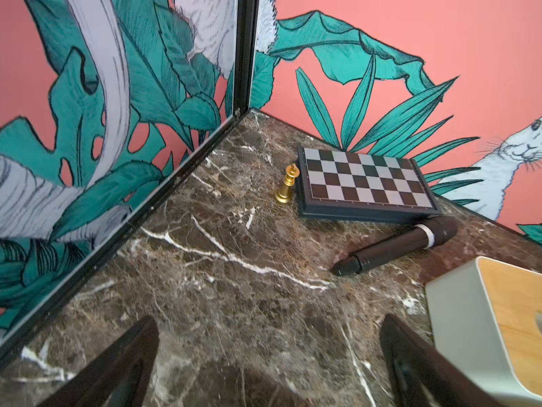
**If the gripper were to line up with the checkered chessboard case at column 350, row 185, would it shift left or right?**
Right

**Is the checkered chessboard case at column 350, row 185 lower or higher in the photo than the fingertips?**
Higher

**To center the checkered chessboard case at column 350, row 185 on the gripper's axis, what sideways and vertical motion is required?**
Right: 14.7 centimeters and down: 7.5 centimeters

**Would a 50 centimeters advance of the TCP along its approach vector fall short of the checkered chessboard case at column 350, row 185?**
No

